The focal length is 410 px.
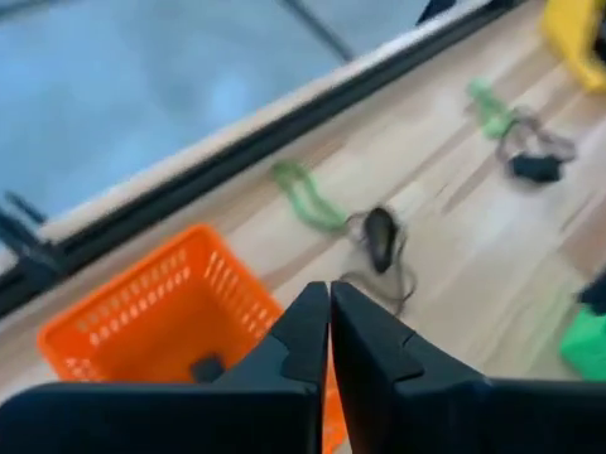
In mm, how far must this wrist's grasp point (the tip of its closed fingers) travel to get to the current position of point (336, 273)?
221

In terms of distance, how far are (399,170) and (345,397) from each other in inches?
12.86

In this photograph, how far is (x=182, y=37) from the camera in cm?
155.8

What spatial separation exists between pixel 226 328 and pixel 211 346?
0.016 metres

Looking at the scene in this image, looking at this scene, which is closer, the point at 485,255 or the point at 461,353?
the point at 461,353

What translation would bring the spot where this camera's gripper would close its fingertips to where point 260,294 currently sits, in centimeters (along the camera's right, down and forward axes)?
(-3.3, 2.1, 13.7)

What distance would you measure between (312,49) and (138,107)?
0.760m

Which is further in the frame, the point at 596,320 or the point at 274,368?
the point at 596,320

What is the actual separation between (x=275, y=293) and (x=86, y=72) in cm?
141.7

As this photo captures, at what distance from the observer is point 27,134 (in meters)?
1.231

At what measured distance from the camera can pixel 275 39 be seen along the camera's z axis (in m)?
1.677

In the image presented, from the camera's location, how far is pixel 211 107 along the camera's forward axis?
1.443m

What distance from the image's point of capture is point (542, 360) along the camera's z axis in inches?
13.44

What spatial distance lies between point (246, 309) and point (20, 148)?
1.272 metres

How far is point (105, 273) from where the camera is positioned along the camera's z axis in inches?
11.14

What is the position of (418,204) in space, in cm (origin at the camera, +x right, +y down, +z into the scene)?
(10.6, -2.0, 37.9)

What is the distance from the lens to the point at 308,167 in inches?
14.39

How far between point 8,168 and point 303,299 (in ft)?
4.573

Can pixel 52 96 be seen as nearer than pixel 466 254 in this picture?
No

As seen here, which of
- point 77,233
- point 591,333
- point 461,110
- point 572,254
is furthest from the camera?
point 461,110

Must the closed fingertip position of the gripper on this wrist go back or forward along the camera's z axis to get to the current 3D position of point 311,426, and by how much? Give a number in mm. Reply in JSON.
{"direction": "back", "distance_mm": 73}

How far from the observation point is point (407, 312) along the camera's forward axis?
12.98 inches

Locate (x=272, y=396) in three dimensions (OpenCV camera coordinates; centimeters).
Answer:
(-0.3, 1.4, 3.5)

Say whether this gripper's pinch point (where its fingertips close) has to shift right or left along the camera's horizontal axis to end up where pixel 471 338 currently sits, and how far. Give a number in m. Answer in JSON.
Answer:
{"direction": "right", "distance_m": 0.129}

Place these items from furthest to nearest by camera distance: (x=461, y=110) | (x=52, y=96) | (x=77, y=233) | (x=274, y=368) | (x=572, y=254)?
(x=52, y=96)
(x=461, y=110)
(x=572, y=254)
(x=77, y=233)
(x=274, y=368)

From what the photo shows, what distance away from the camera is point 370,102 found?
418mm

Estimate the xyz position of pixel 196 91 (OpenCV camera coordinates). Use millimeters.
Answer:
(-384, -487, 1461)
